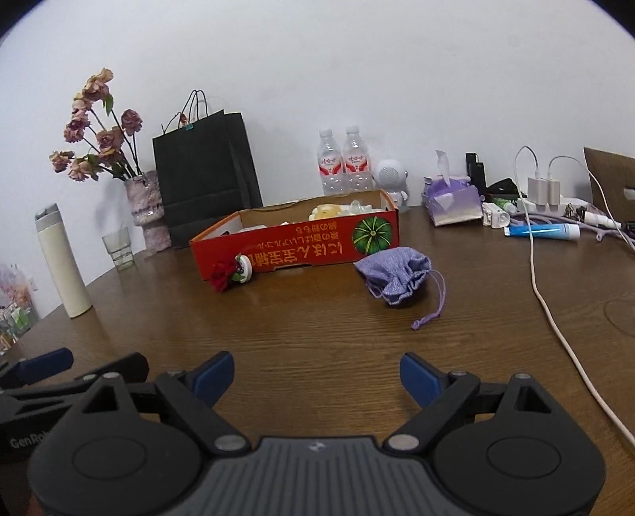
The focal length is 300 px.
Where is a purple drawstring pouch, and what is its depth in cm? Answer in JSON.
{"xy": [393, 273], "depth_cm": 29.2}
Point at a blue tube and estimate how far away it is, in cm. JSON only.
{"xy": [563, 232], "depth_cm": 37.1}
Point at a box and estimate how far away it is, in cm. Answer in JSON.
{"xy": [340, 239], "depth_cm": 41.6}
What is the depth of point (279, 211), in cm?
63.2
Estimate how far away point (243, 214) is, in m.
0.64
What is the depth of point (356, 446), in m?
0.06
